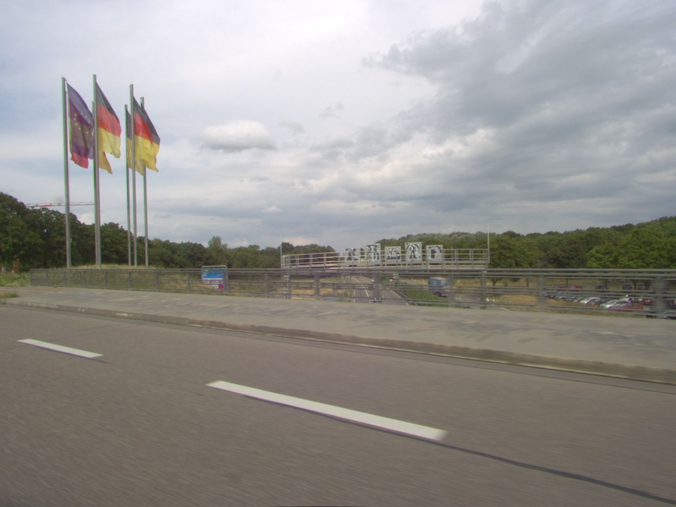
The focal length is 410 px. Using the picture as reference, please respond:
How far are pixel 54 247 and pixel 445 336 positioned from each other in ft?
251

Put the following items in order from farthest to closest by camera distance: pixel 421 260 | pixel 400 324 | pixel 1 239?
1. pixel 1 239
2. pixel 421 260
3. pixel 400 324

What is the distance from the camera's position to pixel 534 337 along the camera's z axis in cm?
773

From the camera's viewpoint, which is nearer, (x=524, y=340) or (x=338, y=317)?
(x=524, y=340)

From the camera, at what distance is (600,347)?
6.96m

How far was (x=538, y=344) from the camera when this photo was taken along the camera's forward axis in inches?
283

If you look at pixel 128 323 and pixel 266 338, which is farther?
pixel 128 323

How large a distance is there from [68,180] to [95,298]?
31856 mm

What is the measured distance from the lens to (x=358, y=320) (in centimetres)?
996

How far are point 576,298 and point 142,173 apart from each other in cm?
5037

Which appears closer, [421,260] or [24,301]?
[24,301]

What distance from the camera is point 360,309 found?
11837 millimetres

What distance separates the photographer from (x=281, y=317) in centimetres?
1043

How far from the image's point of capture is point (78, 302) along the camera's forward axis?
1486 cm

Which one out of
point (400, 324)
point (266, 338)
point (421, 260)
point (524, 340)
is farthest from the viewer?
point (421, 260)

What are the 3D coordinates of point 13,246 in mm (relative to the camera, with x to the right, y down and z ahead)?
(-45338, -964, 55522)

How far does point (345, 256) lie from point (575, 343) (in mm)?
30117

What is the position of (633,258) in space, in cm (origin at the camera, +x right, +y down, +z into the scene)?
(5529, 100, 8097)

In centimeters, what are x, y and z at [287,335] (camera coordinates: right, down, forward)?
(-110, 171, 889)

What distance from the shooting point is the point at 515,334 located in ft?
26.3

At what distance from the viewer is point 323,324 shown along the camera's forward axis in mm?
9384

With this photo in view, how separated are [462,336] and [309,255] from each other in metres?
28.9

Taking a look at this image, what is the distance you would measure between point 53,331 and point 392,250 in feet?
97.5
